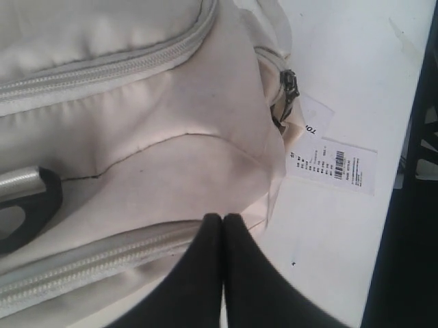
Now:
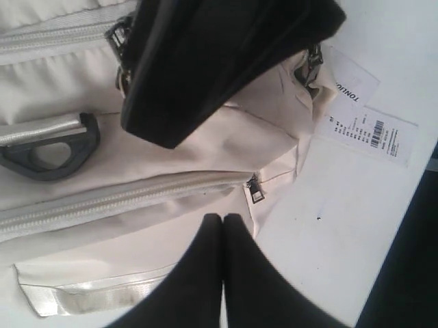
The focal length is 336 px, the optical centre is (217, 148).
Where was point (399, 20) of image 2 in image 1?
[343, 49]
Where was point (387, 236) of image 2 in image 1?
[365, 273]
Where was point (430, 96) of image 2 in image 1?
[384, 121]
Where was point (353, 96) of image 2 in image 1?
[310, 128]
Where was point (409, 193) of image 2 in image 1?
[380, 222]
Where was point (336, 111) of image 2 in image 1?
[295, 146]
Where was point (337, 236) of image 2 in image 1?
[316, 281]
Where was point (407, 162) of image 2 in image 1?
[373, 190]
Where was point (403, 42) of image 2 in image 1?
[350, 70]
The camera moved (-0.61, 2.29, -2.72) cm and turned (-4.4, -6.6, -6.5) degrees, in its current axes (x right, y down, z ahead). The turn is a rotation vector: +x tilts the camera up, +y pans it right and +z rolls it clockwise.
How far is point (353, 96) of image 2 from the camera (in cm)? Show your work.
In image 1: (310, 128)
Lens distortion: small
Corrected for the turn = (310, 128) rotated by (4.4, 6.6, 6.5) degrees = (357, 114)
Shift in y = 114 - 96 = 18 px
Pixels from centre = 114 - 148 = -34 px
Depth = (focal length * move down - pixels from centre * move ahead) / shift = (336 * 2.29 - (-34) * (-2.72)) / 18 = (769.44 - 92.48) / 18 = 676.96 / 18 = 37.6 cm
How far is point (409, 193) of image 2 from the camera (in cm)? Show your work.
In image 1: (380, 222)
Lens distortion: small
Corrected for the turn = (380, 222) rotated by (4.4, 6.6, 6.5) degrees = (419, 220)
Shift in y = 220 - 193 = 27 px
Pixels from centre = 220 - 148 = 72 px
Depth = (focal length * move down - pixels from centre * move ahead) / shift = (336 * 2.29 - 72 * (-2.72)) / 27 = (769.44 - (-195.84)) / 27 = 965.28 / 27 = 35.8 cm
